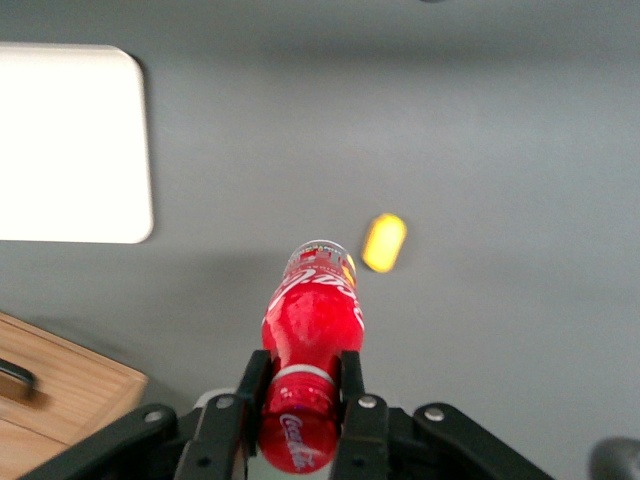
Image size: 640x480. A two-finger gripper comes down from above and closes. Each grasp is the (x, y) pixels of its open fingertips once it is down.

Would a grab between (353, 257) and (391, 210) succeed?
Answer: No

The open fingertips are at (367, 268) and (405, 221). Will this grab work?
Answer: Yes

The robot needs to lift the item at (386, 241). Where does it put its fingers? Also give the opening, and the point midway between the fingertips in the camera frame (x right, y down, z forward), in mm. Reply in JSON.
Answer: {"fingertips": [[361, 235], [401, 248]], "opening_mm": 63, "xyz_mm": [84, 2, 567]}

